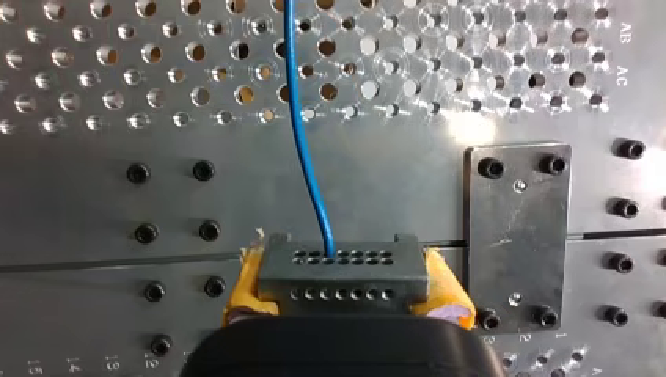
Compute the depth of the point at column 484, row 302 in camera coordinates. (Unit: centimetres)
about 24.9 cm
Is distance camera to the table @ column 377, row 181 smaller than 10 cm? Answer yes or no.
no
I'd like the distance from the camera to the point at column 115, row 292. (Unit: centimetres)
about 24.1 cm
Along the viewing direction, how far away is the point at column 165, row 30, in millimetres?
about 216 mm
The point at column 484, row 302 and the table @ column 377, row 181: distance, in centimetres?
about 8.6 cm
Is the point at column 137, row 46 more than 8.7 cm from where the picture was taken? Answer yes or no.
yes
